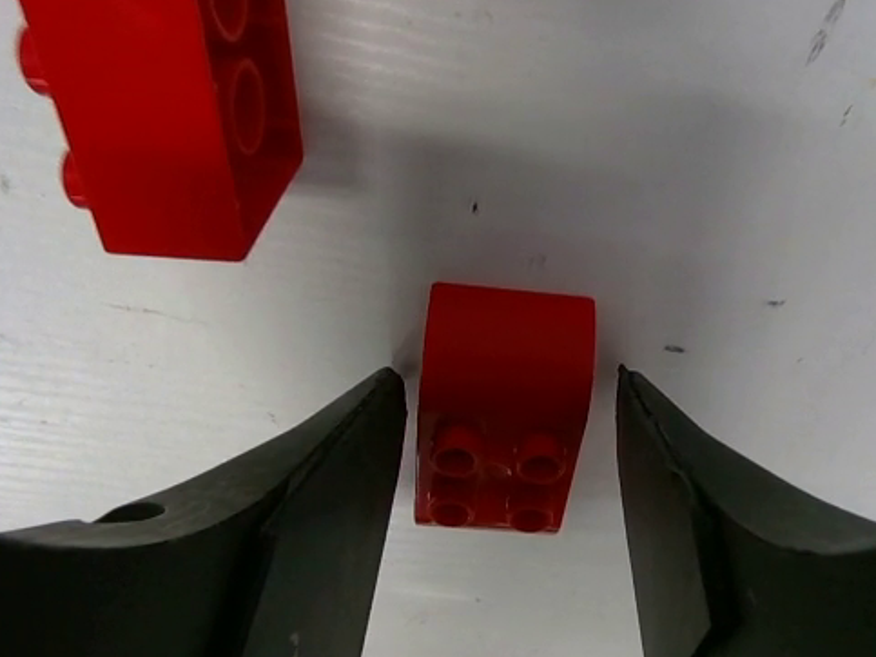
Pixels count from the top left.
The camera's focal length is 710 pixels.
To reach the small red lego at <505, 387>, the long lego at <142, 42> would have to move horizontally in the image, toward the right.
Compared with the small red lego at <505, 387>, the long lego at <142, 42> is, in distance from the camera, closer.
Sliding the long lego at <142, 42> over to the small red lego at <505, 387> would move it in the image in this vertical direction: down.
